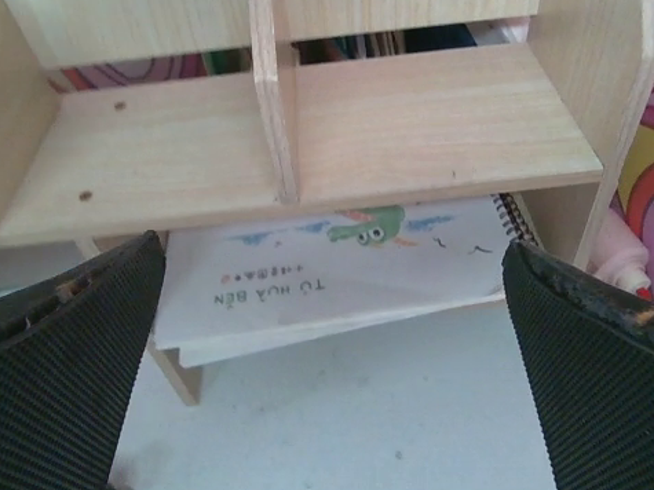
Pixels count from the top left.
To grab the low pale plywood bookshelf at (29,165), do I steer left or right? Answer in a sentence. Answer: To grasp the low pale plywood bookshelf at (29,165), the jaws have to slide left.
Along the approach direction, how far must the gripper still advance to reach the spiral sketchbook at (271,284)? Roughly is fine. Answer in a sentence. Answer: The axial distance from the jaws to the spiral sketchbook at (271,284) is 13 cm.
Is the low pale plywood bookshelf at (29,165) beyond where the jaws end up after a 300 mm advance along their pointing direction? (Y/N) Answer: N.
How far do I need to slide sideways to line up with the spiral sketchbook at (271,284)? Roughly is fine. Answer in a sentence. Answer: Laterally, the spiral sketchbook at (271,284) lies away from the gripper tips by 5 cm to the left.
